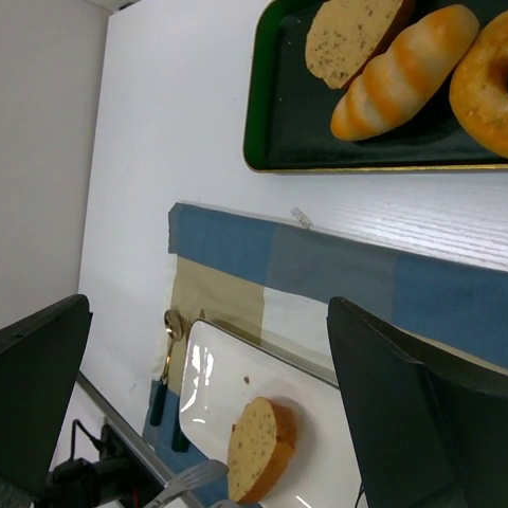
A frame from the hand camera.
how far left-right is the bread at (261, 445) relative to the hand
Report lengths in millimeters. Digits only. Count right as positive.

+43

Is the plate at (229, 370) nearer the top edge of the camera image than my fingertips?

no

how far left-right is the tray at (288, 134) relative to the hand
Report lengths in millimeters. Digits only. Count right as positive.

+73

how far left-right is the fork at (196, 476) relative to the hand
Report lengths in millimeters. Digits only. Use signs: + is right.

-28

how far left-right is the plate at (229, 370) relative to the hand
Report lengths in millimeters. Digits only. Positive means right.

+12

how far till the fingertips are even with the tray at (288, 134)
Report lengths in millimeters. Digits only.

295

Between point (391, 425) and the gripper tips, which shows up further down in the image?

point (391, 425)

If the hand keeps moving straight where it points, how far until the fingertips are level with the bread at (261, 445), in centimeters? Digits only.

3.3

